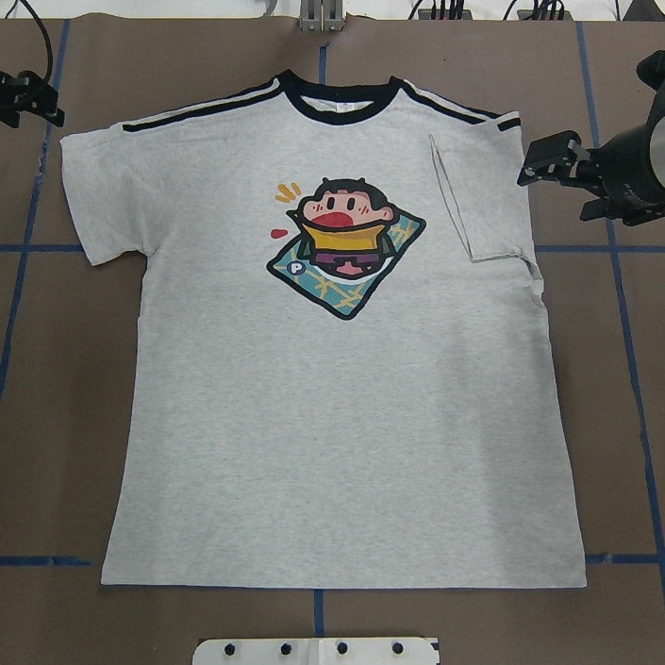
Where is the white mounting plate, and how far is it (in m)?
(375, 652), 0.711 m
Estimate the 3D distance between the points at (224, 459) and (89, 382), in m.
0.200
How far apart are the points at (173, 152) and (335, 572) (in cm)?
61.1
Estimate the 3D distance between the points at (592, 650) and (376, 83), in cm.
80.3
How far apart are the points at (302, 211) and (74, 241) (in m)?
0.312
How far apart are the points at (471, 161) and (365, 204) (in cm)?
16.7
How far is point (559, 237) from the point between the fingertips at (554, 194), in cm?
17.4
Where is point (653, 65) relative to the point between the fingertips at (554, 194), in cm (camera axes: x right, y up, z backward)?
4.2, 8.8, 14.6
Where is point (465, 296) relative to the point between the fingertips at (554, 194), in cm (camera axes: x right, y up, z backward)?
-7.6, -10.9, -12.7
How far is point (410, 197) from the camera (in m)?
0.928
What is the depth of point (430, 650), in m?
0.718
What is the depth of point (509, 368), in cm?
84.1
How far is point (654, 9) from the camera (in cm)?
110.7
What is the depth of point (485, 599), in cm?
74.4
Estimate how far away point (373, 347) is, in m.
0.850
